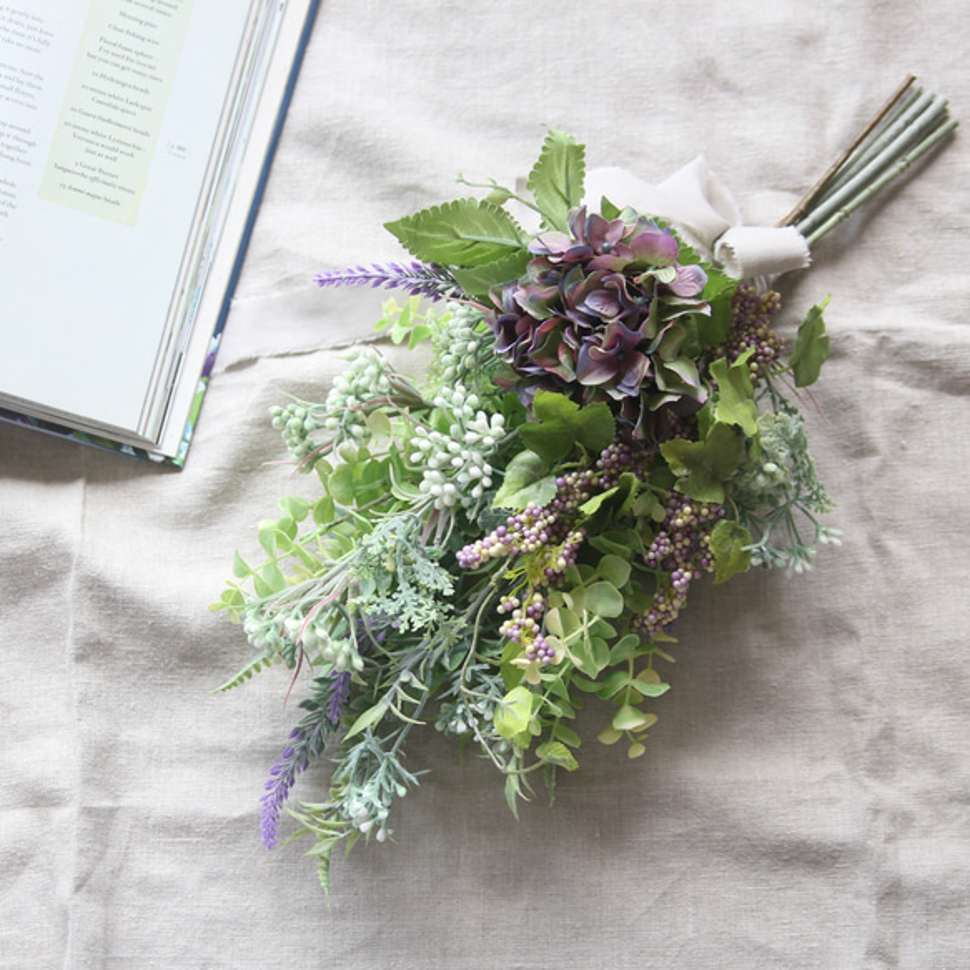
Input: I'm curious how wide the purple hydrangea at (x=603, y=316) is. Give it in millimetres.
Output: Roughly 86 mm.
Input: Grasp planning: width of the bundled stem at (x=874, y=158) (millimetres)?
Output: Best guess: 30 mm.
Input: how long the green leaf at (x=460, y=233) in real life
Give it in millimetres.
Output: close to 60 mm
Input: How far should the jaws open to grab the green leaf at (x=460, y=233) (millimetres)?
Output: Around 28 mm across.
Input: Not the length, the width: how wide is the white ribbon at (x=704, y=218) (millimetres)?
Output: Best guess: 34 mm.
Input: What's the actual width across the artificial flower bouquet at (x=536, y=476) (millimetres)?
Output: I'd estimate 216 mm.
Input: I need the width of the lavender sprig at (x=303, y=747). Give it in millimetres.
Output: Probably around 16 mm.
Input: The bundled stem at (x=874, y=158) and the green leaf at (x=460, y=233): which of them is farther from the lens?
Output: The bundled stem, it's more distant.
